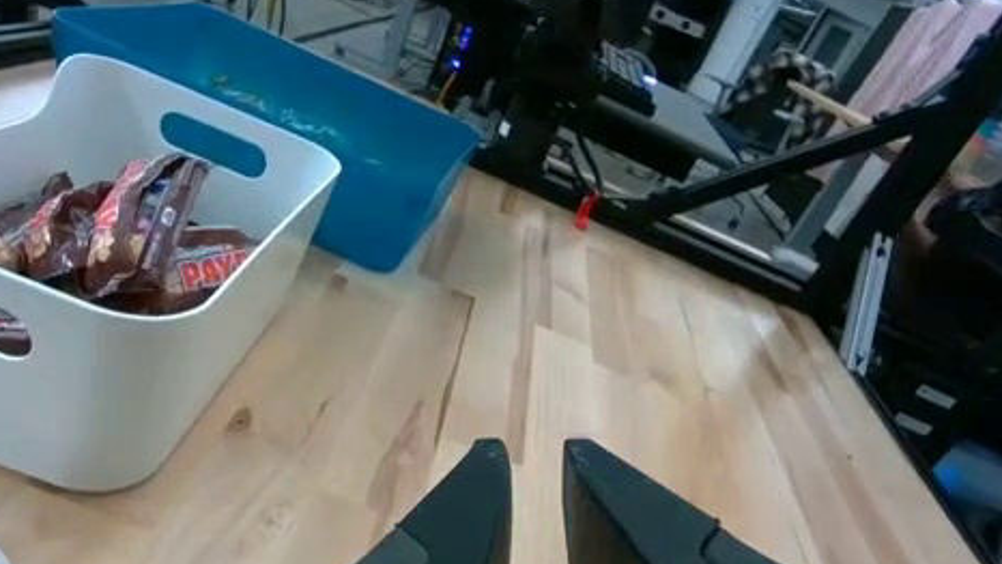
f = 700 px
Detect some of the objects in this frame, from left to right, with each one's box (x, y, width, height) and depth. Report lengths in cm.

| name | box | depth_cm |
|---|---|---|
| brown candy bar | [24, 181, 88, 101] | 27.7 |
| blue plastic bin | [54, 2, 425, 269] | 58.2 |
| brown candy bar | [82, 159, 69, 138] | 26.4 |
| brown candy bar | [101, 226, 155, 88] | 31.1 |
| brown candy bar | [120, 155, 91, 136] | 28.4 |

